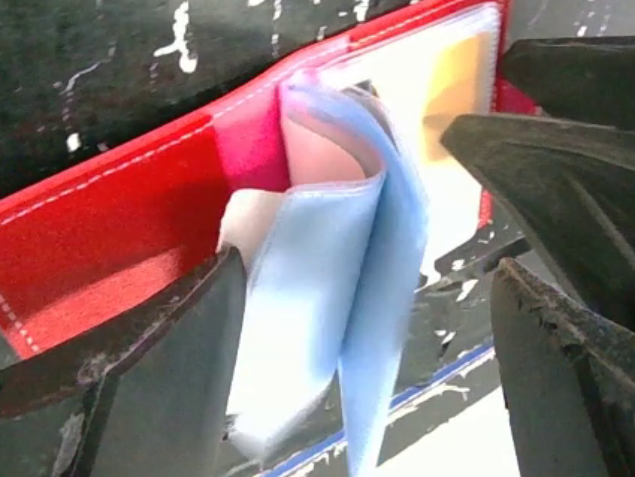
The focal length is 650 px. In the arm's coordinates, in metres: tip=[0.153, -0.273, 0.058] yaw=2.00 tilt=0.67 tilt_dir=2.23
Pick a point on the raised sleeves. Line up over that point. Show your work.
Raised sleeves: pixel (366, 272)
Where the gripper would land: (348, 250)
Error right in the image ≈ 0.006 m
Error up in the image ≈ -0.011 m
Image right, in the arm's axes = (cos(yaw), sin(yaw)) = (cos(2.00), sin(2.00)) = (-0.416, 0.909)
Image up, in the arm's axes = (-sin(yaw), cos(yaw)) = (-0.909, -0.416)
Move = error right × image right + error up × image up = 0.006 × (-0.416, 0.909) + (-0.011) × (-0.909, -0.416) = (0.008, 0.010) m
New position = tip + move = (0.153, -0.273) + (0.008, 0.010) = (0.161, -0.263) m
Distance to move = √(0.008² + 0.010²) = 0.013 m
Lined up already (within 0.02 m)? 0.013 < 0.02, so yes
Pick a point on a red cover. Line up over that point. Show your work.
Red cover: pixel (109, 228)
Where the gripper would land: (348, 250)
Error right in the image ≈ -0.042 m
Error up in the image ≈ 0.006 m
Image right, in the arm's axes = (cos(yaw), sin(yaw)) = (cos(2.00), sin(2.00)) = (-0.416, 0.909)
Image up, in the arm's axes = (-sin(yaw), cos(yaw)) = (-0.909, -0.416)
Move = error right × image right + error up × image up = -0.042 × (-0.416, 0.909) + 0.006 × (-0.909, -0.416) = (0.012, -0.041) m
New position = tip + move = (0.153, -0.273) + (0.012, -0.041) = (0.165, -0.314) m
Distance to move = √(0.012² + (-0.041)²) = 0.043 m
Lined up already (within 0.02 m)? 0.043 ≥ 0.02, so no
